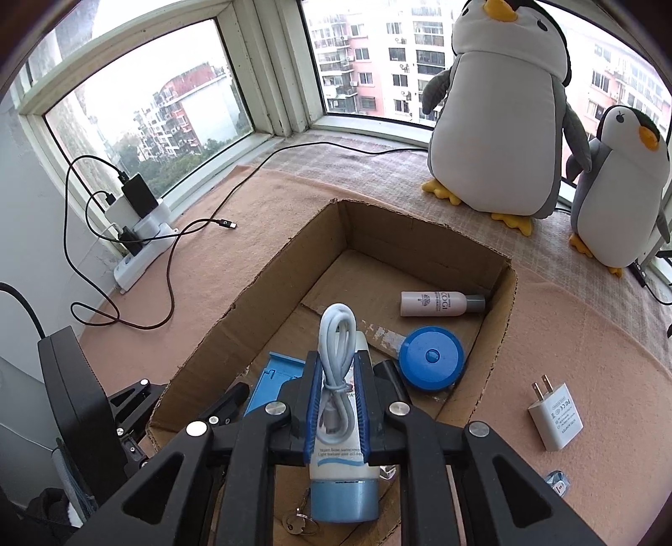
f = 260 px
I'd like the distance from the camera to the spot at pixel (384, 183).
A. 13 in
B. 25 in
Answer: A
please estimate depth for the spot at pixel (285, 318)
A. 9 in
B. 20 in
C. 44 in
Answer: A
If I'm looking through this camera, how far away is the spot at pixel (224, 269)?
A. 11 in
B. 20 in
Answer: A
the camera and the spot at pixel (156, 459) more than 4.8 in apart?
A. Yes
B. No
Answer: B
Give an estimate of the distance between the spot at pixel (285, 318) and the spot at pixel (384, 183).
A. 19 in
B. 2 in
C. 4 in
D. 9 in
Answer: D
